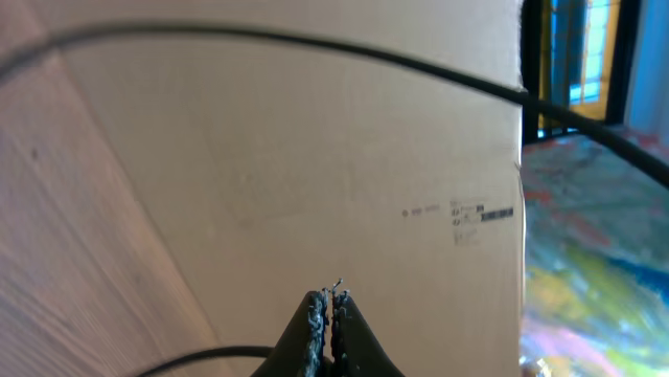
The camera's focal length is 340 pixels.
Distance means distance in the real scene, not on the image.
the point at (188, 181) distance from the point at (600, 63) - 260.0 centimeters
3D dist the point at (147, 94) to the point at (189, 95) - 7.4 centimeters
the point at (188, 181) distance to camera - 66.7 centimeters
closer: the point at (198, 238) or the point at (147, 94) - the point at (147, 94)
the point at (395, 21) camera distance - 54.6 centimeters
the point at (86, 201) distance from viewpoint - 54.9 centimeters
